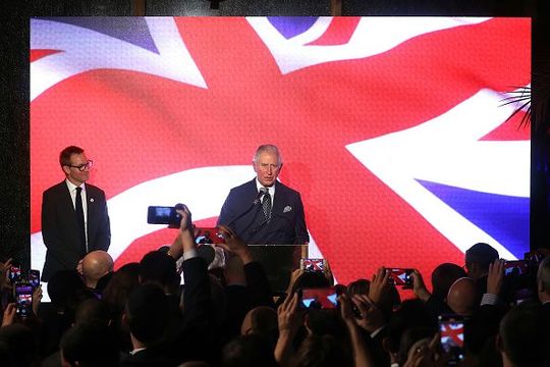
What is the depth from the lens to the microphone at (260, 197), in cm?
719.5
